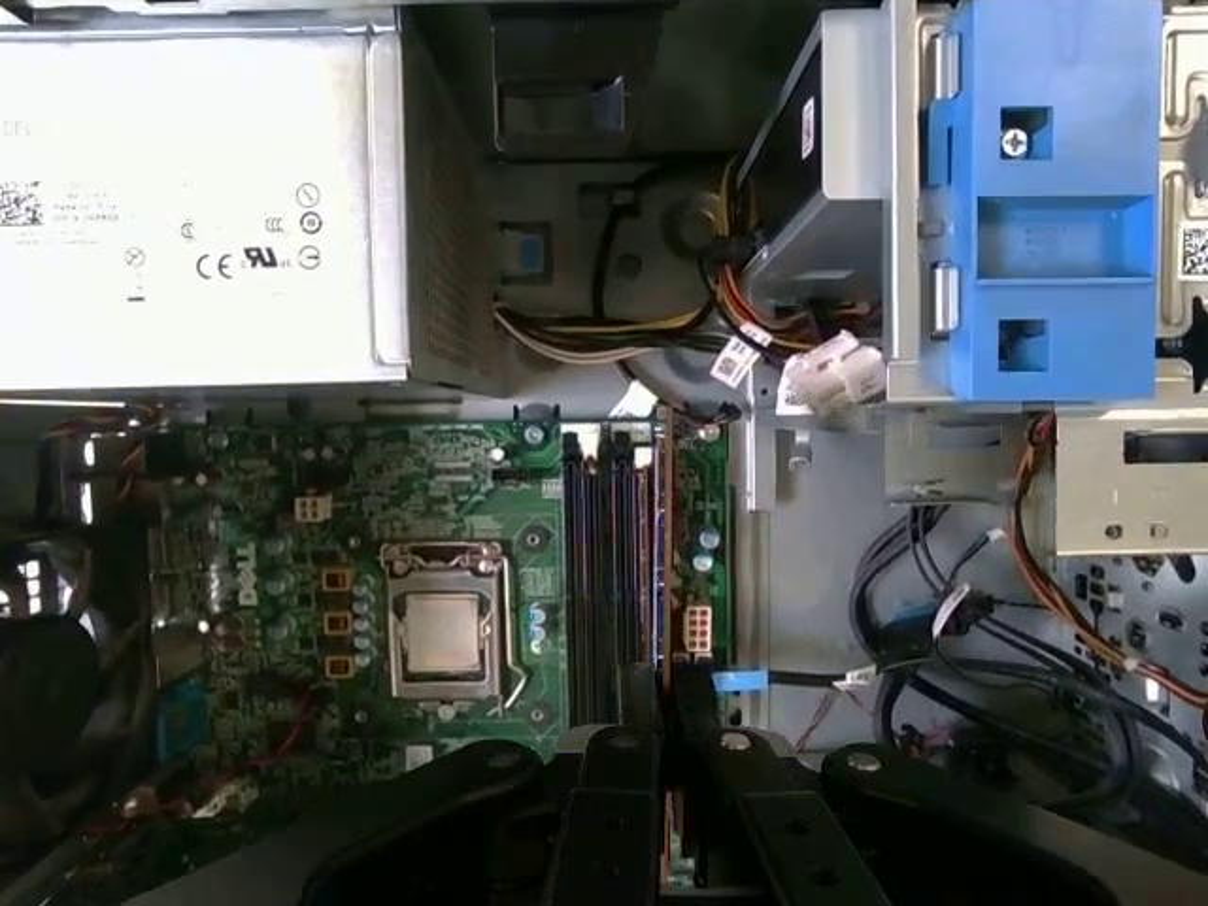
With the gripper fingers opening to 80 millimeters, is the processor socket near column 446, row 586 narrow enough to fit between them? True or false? true
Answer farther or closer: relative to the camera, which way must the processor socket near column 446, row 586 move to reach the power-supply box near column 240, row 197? closer
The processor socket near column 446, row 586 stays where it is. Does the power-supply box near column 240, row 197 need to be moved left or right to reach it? right
